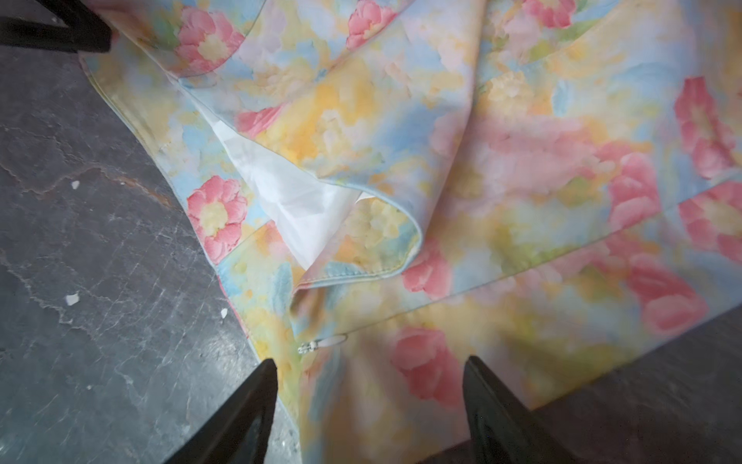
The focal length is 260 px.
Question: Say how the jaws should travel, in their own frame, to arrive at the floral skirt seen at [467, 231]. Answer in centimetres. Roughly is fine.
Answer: right 5, up 2, forward 6

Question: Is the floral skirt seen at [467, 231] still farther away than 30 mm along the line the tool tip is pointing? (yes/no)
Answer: yes

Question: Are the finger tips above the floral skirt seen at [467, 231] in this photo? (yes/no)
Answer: no

